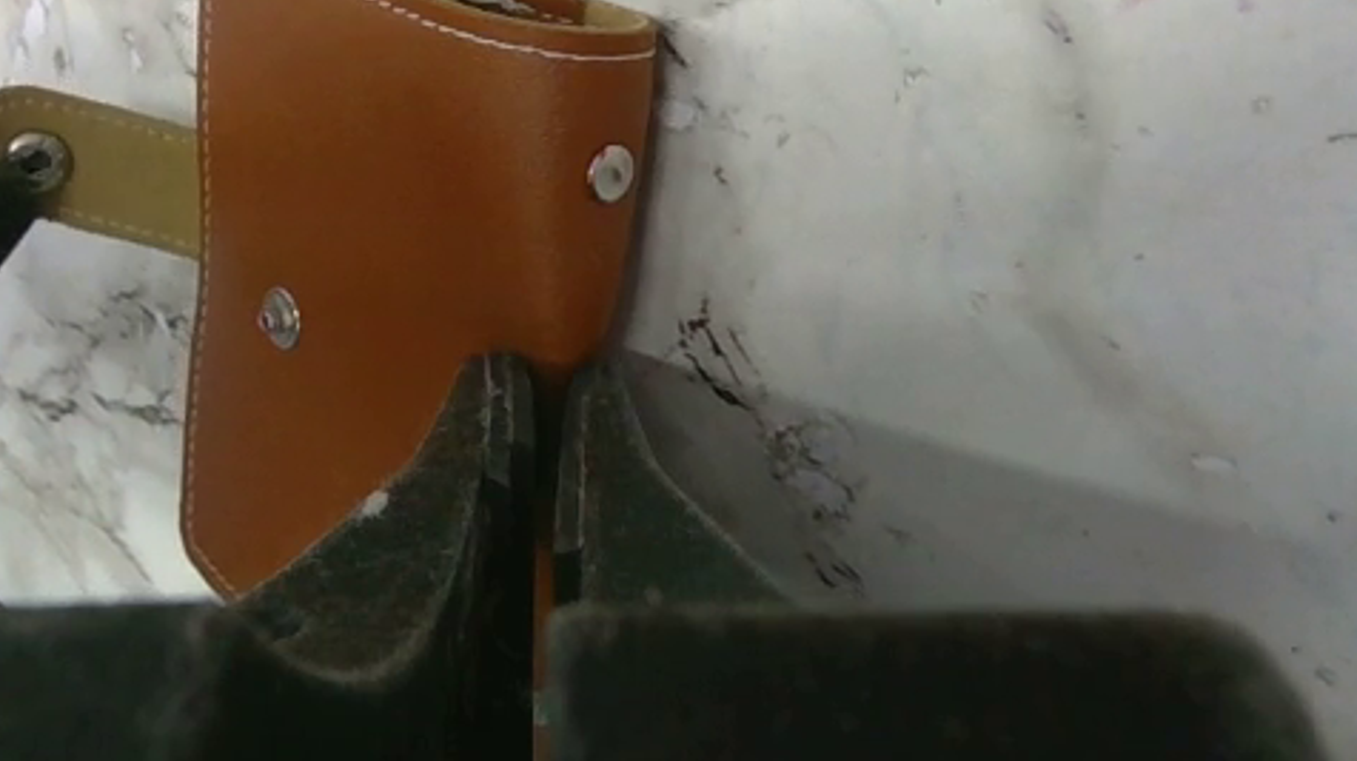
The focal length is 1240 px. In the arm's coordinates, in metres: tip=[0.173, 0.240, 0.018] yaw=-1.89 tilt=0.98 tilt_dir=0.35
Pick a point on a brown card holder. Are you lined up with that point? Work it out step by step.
Brown card holder: at (397, 195)
Going straight down, the gripper lands at: (611, 373)
Gap right in the picture ≈ -0.019 m
Gap up in the picture ≈ 0.022 m
Picture right, in the arm's axes = (cos(yaw), sin(yaw)) = (cos(-1.89), sin(-1.89)) = (-0.314, -0.949)
Picture up, in the arm's axes = (-sin(yaw), cos(yaw)) = (0.949, -0.314)
Move = gap right * picture right + gap up * picture up = -0.019 * (-0.314, -0.949) + 0.022 * (0.949, -0.314) = (0.027, 0.011) m
Goal = tip + move = (0.173, 0.240) + (0.027, 0.011) = (0.200, 0.251) m
Distance to move = sqrt(0.027^2 + 0.011^2) = 0.029 m
Lined up (within 0.02 m)? 0.029 >= 0.02, so no
